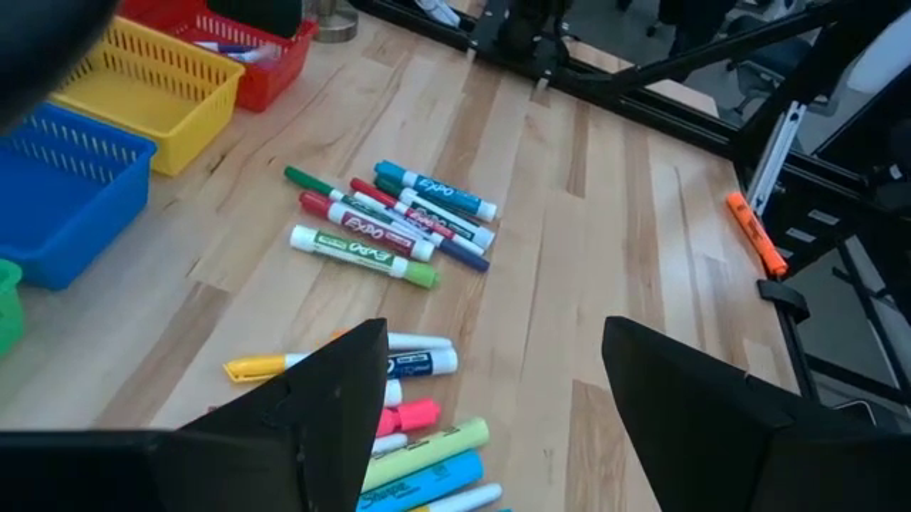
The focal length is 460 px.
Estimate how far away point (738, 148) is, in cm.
66.4
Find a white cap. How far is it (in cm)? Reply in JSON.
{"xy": [302, 233], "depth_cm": 36.5}
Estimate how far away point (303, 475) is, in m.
0.06
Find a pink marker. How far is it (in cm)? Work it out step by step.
Location: (416, 248)
Edge pixels: (301, 196), (431, 255)
Size in the image = √((431 − 301)² + (255 − 196)²) = 143 px
True size ≈ 12.0 cm
Distance = focal length × true size / size in the image = 460 × 12.0 / 143 = 38.6 cm
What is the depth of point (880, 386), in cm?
183.1
